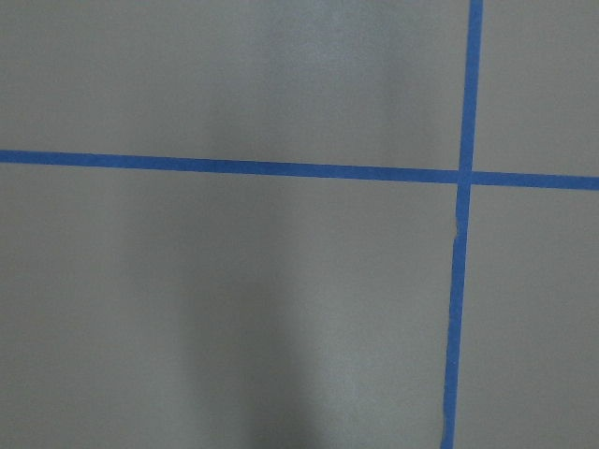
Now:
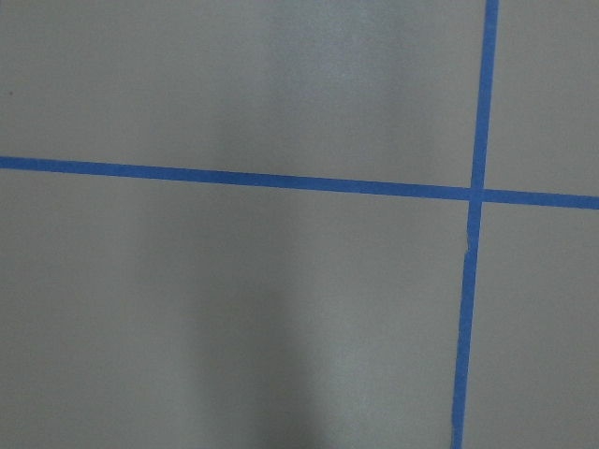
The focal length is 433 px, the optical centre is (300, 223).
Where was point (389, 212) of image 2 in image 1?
[376, 198]
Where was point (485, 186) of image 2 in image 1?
[473, 168]
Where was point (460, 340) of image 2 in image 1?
[450, 328]
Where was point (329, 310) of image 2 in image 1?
[316, 299]
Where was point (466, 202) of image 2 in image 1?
[454, 185]
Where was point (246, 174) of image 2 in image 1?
[226, 161]
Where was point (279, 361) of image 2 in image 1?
[265, 353]
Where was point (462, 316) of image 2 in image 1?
[453, 303]
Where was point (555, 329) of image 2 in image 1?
[548, 314]
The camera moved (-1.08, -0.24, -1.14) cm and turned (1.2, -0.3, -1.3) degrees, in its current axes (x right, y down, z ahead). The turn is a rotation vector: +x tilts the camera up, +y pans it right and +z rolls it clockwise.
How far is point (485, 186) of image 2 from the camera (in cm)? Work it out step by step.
Match in image 1: (473, 168)
Lens distortion: small
With the camera's turn undone = (473, 168) rotated by (-1.2, 0.3, 1.3) degrees = (476, 181)
Shift in x = 476 - 485 = -9 px, too small to triangulate
Estimated depth: about 34.0 cm
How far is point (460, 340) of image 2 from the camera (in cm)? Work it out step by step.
Match in image 1: (450, 328)
Lens distortion: small
With the camera's turn undone = (450, 328) rotated by (-1.2, 0.3, 1.3) degrees = (451, 341)
Shift in x = 451 - 460 = -9 px, too small to triangulate
Estimated depth: about 34.4 cm
